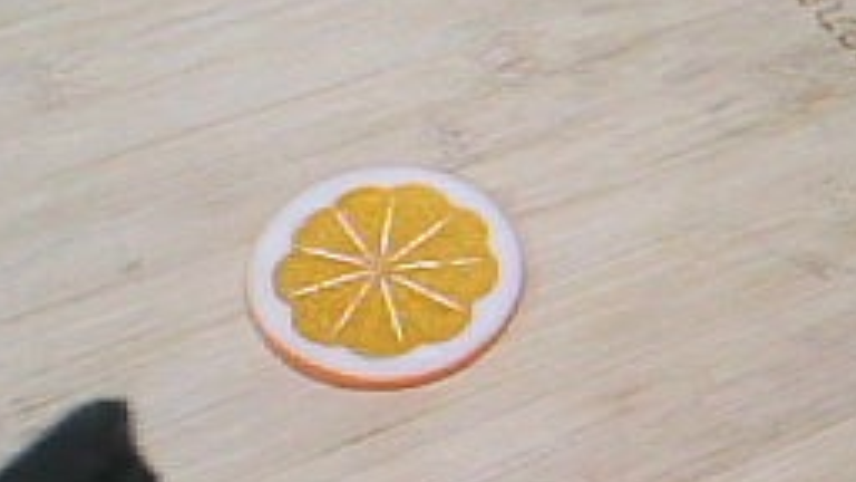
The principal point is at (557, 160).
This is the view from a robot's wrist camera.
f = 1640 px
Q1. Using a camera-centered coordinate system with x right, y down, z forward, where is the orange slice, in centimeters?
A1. [-3.5, 2.4, 34.1]

